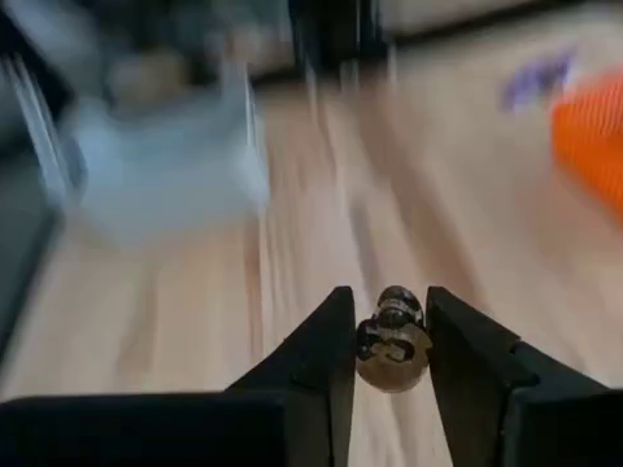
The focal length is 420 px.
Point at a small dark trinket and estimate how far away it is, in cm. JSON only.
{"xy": [390, 344], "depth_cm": 9.2}
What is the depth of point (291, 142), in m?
0.494
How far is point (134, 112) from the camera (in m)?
0.522
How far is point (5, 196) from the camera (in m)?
0.537
